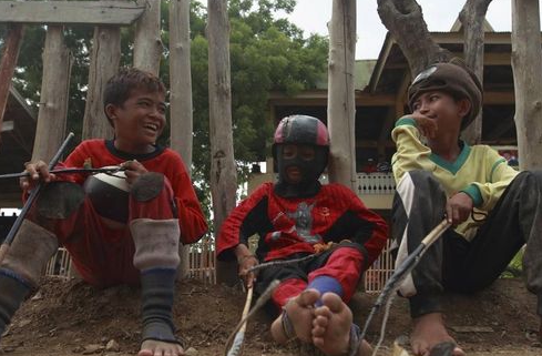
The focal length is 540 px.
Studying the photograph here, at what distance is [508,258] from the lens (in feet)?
8.04

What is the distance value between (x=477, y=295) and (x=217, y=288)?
1.36m

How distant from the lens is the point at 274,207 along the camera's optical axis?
2856 millimetres

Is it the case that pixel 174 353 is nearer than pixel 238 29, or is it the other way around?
pixel 174 353

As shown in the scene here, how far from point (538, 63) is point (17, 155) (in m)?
10.9

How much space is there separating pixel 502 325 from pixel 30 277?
2.18 m

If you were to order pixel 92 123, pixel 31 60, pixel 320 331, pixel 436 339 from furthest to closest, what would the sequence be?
pixel 31 60
pixel 92 123
pixel 436 339
pixel 320 331

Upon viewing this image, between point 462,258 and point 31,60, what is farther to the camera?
point 31,60

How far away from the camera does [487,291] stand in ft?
9.38

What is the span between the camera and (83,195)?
2.36 m

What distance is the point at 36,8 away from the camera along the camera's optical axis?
357 centimetres

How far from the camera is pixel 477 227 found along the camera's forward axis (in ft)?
8.28

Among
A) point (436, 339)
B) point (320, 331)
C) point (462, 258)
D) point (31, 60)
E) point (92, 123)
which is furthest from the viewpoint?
point (31, 60)

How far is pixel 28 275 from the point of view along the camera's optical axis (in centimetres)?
218

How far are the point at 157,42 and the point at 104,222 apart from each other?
1.54 meters

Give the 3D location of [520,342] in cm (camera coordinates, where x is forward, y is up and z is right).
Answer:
(244, -73, 111)

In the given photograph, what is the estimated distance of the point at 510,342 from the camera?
2455 mm

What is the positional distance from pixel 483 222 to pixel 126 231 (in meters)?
1.63

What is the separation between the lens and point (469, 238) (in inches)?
99.5

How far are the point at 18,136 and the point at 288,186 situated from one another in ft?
30.3

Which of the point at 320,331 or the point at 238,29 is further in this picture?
the point at 238,29

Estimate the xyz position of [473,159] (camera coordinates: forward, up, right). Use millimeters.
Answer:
(2673, 91, 980)

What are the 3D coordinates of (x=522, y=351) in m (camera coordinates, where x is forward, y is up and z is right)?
(2.22, -0.70, 1.01)
